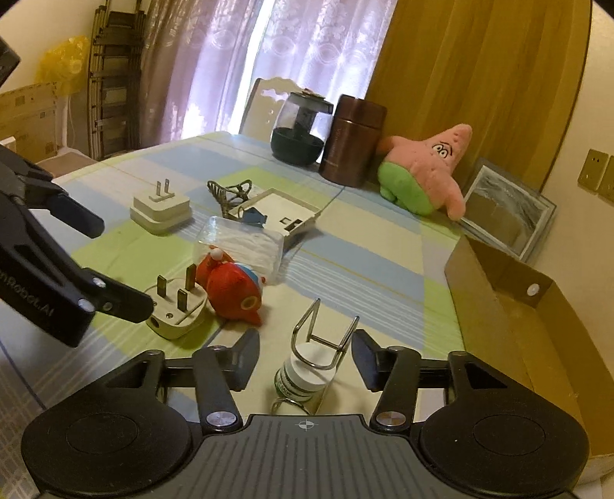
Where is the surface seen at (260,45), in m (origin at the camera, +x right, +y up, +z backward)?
(-0.258, 1.160, -1.339)

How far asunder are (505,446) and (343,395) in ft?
0.528

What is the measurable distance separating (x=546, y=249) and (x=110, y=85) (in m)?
2.464

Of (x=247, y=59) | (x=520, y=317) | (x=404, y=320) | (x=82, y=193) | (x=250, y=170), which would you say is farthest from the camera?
(x=247, y=59)

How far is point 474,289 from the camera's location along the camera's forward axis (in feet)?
0.932

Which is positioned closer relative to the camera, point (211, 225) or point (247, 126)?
point (211, 225)

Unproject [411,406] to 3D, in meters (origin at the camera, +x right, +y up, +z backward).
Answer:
(0.026, -0.038, -0.060)

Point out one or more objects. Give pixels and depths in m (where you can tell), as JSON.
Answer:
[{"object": "small white-capped green bottle", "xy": [301, 376], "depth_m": 0.135}, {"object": "bent wire stand", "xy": [339, 347]}]

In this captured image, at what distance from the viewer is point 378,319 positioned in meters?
0.270

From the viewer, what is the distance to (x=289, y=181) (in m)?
0.537

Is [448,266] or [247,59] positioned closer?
[448,266]

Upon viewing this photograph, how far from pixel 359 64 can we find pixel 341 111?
1001 millimetres

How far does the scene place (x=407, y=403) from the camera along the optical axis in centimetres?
6.1

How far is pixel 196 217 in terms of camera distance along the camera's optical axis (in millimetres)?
337

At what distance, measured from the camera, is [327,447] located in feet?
0.155

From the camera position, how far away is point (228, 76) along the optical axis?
1455mm

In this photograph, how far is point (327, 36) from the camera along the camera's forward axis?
1.231 meters

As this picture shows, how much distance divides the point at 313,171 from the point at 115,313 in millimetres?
568
